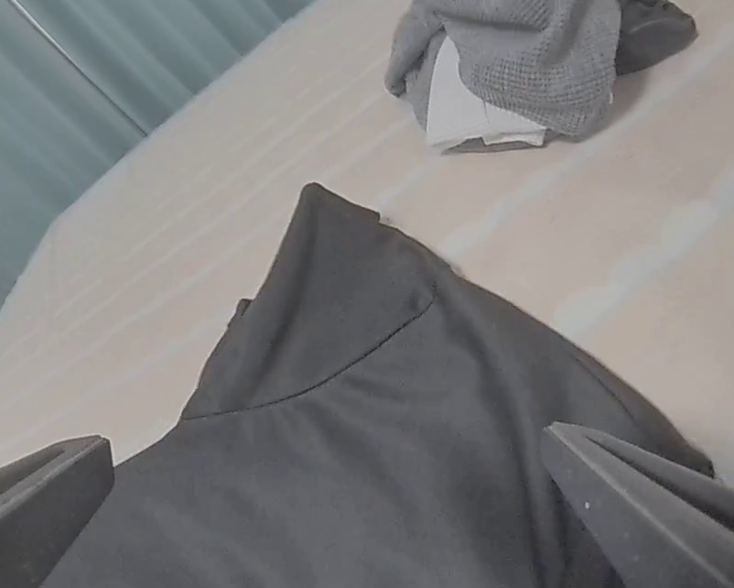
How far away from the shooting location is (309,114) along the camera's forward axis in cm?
49.6

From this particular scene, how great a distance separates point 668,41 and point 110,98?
5.061 ft

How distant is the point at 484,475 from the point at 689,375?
80 millimetres

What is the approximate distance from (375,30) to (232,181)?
27.1 cm

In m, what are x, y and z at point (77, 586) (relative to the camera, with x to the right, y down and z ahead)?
(-0.172, 0.192, 0.246)

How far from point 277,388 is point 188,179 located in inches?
18.57

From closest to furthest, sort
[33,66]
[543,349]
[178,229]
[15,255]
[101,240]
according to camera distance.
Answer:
[543,349]
[178,229]
[101,240]
[33,66]
[15,255]

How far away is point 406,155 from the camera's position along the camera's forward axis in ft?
1.090

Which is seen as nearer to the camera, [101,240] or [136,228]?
[136,228]

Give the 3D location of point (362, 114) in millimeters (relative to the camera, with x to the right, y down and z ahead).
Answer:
(-2, -165, 417)

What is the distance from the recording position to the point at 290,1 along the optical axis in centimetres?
119.3

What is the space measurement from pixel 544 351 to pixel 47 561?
168mm

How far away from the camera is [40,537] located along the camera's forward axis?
0.066 metres

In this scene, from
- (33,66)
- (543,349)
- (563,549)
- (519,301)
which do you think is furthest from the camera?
(33,66)

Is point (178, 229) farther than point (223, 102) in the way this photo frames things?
No

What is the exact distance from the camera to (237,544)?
0.684 ft

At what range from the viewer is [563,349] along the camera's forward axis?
0.178 meters

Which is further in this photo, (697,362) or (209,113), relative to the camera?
(209,113)

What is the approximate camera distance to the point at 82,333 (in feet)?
1.662

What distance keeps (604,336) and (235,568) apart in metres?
0.185

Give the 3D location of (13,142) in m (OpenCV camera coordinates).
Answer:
(-1.245, -0.491, 1.328)

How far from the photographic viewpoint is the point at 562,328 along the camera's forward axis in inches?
7.57

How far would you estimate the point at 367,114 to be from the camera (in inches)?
16.21
